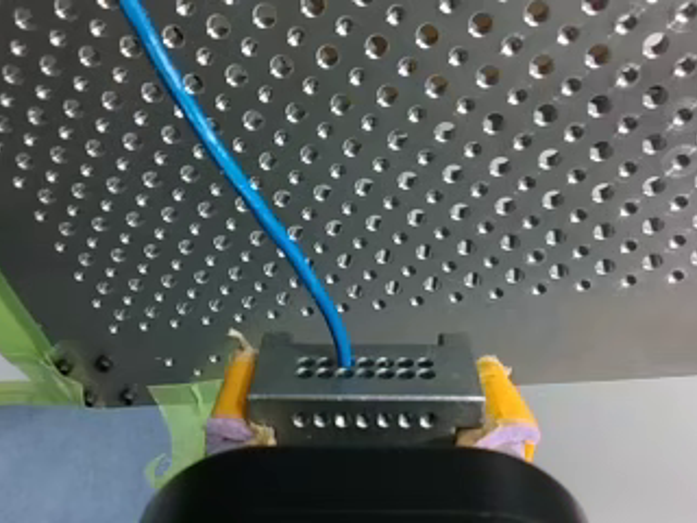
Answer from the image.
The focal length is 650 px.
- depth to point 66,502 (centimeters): 58.4
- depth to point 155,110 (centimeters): 29.0
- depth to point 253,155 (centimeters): 29.5
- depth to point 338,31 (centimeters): 25.6
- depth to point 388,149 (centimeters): 28.2
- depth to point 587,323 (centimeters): 32.4
